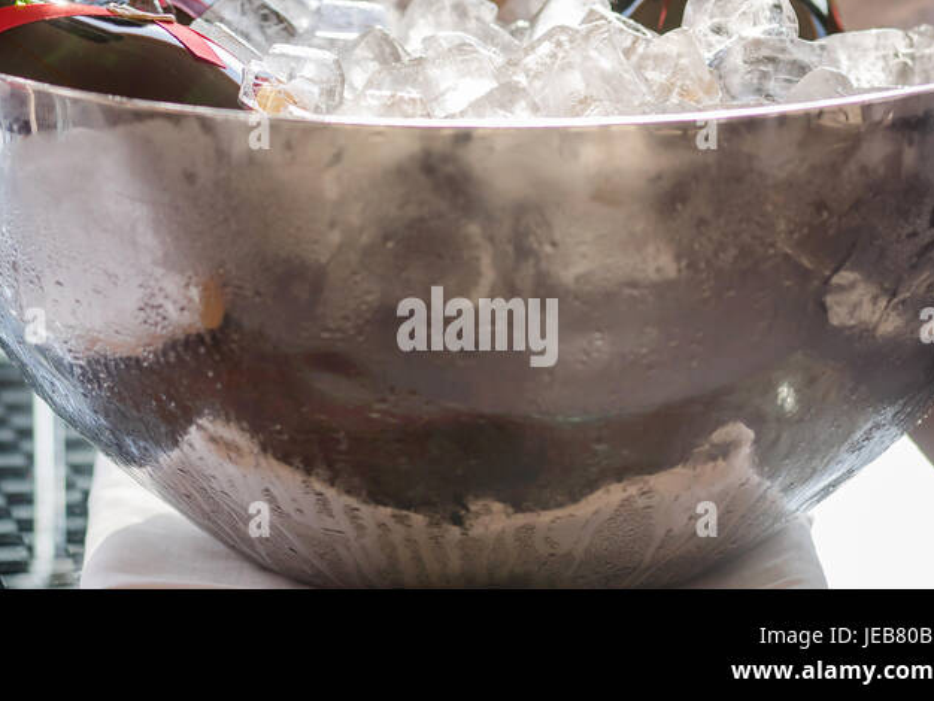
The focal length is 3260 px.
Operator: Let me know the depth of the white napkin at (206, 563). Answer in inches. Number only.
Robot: 35.9
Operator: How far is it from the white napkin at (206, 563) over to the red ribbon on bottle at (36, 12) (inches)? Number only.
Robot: 6.8
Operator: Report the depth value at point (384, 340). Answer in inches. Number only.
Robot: 32.3
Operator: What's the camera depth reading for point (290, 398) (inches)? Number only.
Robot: 32.8
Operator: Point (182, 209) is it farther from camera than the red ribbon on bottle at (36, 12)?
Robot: Nope
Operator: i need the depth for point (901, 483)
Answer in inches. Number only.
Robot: 38.2
